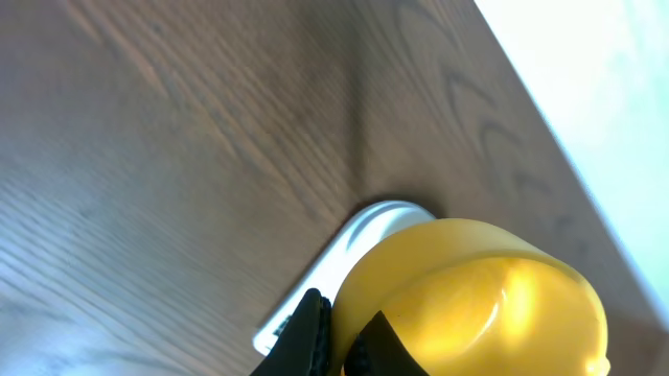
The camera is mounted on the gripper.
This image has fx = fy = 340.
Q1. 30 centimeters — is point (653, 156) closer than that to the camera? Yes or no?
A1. No

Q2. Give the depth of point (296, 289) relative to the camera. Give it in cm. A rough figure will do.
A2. 34 centimeters

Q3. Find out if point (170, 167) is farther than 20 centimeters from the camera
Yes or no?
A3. Yes

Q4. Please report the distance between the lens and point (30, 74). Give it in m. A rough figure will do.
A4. 0.24 meters

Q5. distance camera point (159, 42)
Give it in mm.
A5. 276 millimeters

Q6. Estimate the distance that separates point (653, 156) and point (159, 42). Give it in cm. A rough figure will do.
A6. 61 centimeters

